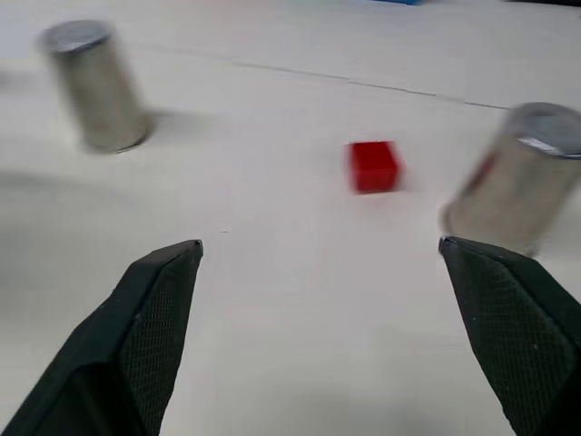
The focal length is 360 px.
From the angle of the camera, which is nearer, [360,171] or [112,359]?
[112,359]

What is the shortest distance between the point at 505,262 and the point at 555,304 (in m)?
0.014

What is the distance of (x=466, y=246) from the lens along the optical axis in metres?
0.091

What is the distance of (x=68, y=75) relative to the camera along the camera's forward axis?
25.4cm

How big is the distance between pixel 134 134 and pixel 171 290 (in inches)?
9.95

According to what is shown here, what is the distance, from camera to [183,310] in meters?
0.087

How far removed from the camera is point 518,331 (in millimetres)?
69

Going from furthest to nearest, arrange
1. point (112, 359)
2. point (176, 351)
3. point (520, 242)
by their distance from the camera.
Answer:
point (520, 242), point (176, 351), point (112, 359)

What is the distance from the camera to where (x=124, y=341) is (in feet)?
0.192

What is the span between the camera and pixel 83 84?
259 mm

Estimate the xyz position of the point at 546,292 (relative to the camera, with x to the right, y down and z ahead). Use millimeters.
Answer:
(49, 14, 67)

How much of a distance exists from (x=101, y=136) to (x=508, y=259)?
0.976 feet

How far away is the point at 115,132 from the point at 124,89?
34mm

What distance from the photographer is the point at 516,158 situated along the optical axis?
189mm

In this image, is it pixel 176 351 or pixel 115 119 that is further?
pixel 115 119

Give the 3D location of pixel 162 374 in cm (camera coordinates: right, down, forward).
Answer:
(-2.5, 3.2, 7.2)

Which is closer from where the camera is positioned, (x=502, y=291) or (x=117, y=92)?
(x=502, y=291)

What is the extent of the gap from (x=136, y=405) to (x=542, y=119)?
0.739 feet

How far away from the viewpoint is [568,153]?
6.85 inches

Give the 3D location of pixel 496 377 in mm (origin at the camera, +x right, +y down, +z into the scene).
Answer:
(45, 34, 76)

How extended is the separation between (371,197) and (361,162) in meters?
0.027

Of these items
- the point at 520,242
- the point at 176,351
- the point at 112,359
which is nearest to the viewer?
the point at 112,359

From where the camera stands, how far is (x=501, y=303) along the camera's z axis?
0.074m
